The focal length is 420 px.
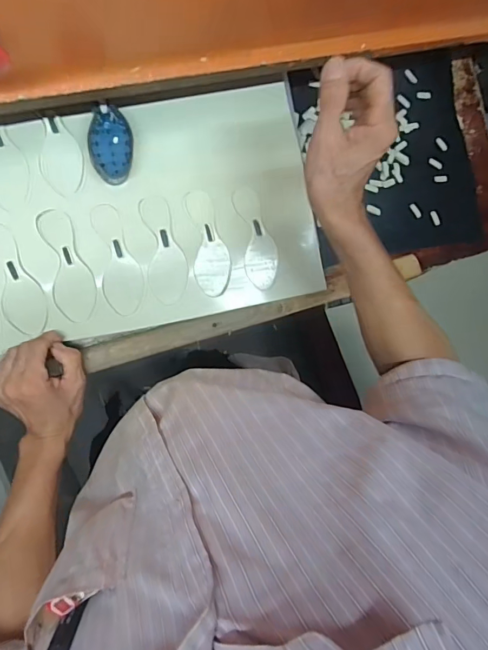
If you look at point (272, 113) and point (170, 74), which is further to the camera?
point (272, 113)

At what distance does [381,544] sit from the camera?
9.24 inches

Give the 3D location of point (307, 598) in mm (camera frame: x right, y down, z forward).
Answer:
(32, 138, 214)

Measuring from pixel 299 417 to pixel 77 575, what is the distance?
0.197 meters

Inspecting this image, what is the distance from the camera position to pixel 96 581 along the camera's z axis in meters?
0.285

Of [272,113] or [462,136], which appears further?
[462,136]

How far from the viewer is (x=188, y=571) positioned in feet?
0.813

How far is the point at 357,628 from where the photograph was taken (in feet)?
0.663

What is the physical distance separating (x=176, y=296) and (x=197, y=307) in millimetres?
29

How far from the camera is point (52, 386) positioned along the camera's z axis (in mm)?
471

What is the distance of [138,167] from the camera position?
1.663ft

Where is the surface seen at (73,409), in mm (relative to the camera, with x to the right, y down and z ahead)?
(-201, 100, 500)

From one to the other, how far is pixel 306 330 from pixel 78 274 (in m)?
1.110

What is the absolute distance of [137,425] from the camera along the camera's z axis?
0.401m

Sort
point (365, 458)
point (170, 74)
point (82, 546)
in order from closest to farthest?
point (365, 458) < point (82, 546) < point (170, 74)

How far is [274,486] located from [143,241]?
34.2cm

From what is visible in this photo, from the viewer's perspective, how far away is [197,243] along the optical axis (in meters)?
0.530

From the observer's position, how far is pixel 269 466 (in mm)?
301

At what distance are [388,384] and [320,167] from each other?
0.213m

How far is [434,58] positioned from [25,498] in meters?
0.835

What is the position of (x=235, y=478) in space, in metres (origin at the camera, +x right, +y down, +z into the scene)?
(-0.006, 0.104, 0.287)

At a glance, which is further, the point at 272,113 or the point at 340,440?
the point at 272,113

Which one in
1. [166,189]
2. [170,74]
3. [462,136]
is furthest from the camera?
[462,136]
